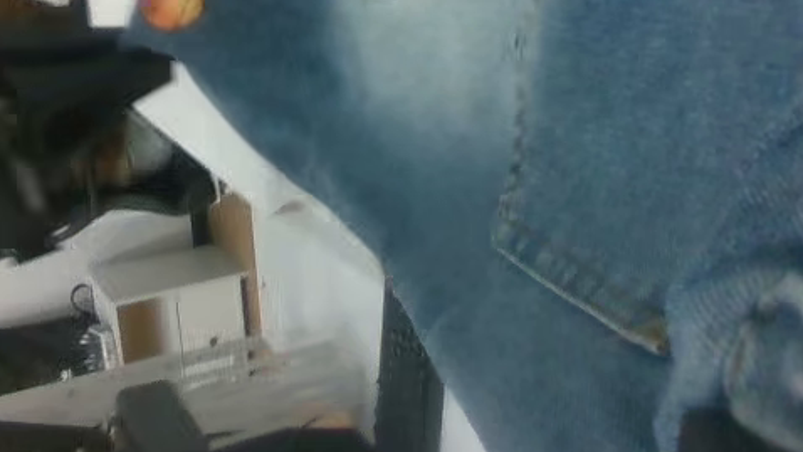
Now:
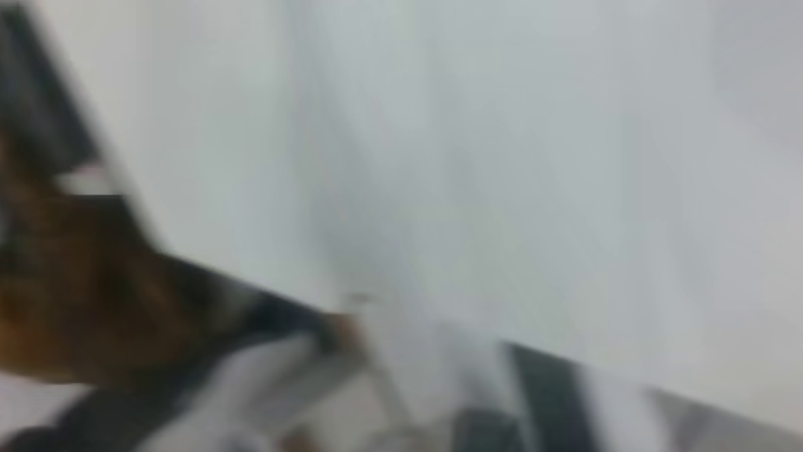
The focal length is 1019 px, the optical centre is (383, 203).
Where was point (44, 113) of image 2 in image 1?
out of view
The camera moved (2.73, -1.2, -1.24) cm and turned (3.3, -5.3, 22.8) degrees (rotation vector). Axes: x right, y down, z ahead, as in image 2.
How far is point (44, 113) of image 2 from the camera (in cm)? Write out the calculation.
In image 1: out of view, so can't triangulate
Depth by eye: about 179.9 cm
